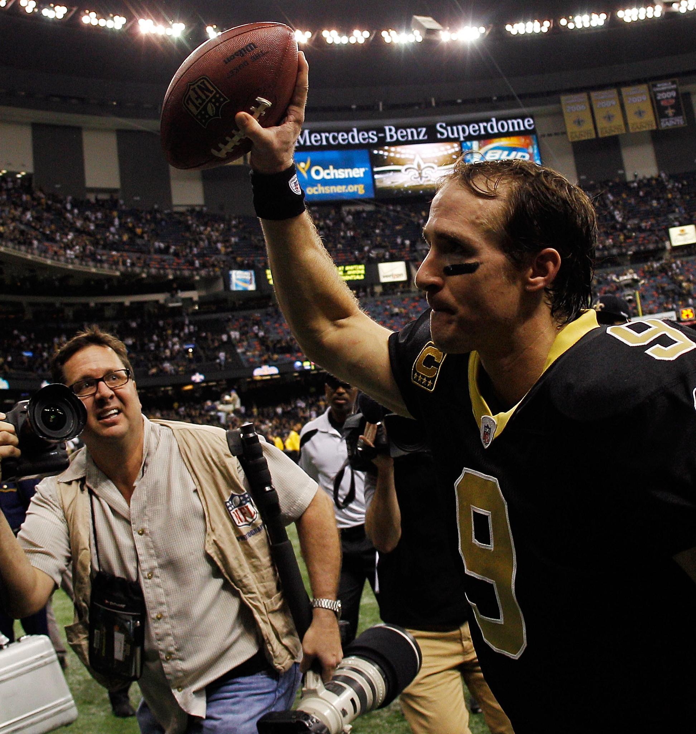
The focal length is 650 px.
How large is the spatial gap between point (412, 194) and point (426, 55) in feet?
23.2

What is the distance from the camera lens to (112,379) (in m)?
2.29

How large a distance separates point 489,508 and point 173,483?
1192mm

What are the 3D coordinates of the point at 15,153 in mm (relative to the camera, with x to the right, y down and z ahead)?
(-15611, -10002, 30531)

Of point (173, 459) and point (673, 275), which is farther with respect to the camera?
point (673, 275)

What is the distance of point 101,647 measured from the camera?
204cm

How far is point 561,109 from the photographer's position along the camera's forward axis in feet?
124

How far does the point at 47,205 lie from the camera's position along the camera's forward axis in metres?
29.7

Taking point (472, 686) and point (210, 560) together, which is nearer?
point (210, 560)

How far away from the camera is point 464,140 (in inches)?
1437

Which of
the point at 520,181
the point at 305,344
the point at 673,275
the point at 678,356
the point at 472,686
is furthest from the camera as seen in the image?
the point at 673,275

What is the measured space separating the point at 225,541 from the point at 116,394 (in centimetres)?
64

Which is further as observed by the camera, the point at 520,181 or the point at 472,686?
the point at 472,686

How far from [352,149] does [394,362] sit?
35797 mm

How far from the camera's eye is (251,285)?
1261 inches

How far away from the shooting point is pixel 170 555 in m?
2.11

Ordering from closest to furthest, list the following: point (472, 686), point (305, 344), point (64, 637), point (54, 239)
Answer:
point (305, 344) → point (472, 686) → point (64, 637) → point (54, 239)

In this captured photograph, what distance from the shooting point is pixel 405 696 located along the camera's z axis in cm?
265

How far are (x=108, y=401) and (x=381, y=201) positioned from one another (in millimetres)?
37344

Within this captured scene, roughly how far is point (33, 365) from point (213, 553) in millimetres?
26639

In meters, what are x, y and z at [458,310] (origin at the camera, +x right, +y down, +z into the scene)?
(0.25, -0.13, 1.46)

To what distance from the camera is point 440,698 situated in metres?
2.63

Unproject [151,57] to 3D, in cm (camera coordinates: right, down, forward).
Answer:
(-902, -1421, 2989)
